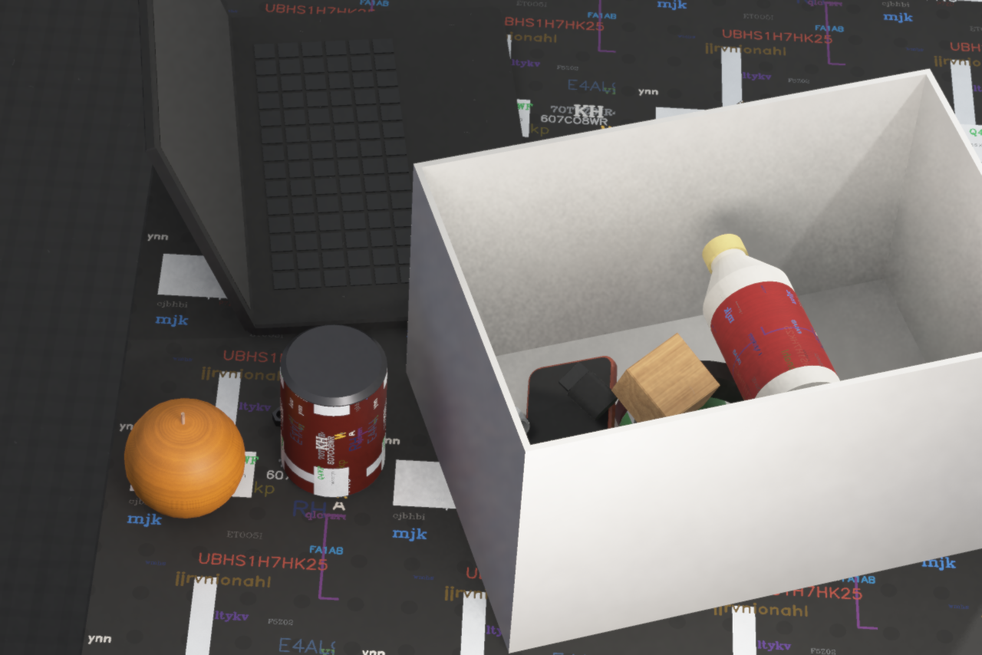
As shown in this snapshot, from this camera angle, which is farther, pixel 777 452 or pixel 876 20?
pixel 876 20

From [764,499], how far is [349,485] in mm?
306

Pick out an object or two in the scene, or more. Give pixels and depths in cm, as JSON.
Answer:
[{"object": "can", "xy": [333, 410], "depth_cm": 212.3}, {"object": "block", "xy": [665, 383], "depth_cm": 208.0}]

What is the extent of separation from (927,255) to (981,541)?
0.217 m

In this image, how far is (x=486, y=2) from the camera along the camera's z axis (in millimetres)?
2545

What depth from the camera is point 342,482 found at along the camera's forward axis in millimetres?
2184

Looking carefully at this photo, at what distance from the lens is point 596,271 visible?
225.1 cm

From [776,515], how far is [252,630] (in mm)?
366

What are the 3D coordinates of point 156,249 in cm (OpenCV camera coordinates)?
(-25.3, -5.9, 235.0)

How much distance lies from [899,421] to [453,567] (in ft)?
1.099

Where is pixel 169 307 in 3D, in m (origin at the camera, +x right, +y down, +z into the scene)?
(-0.240, -0.015, 2.312)

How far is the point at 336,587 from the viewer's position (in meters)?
2.150

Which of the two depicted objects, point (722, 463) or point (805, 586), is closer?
point (722, 463)

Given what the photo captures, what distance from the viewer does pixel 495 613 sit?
2.138 m

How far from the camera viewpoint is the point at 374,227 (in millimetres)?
2357

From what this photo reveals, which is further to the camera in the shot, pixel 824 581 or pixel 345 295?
pixel 345 295

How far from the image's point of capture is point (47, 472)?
3.366 metres

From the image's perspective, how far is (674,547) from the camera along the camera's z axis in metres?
2.083
